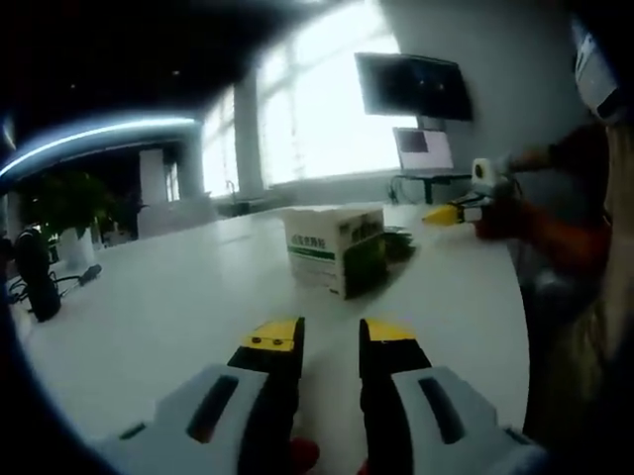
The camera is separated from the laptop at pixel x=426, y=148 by 0.935 m.
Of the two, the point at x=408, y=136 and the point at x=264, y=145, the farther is the point at x=264, y=145.
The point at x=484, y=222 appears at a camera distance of 0.279 m.
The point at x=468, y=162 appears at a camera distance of 0.974 m.
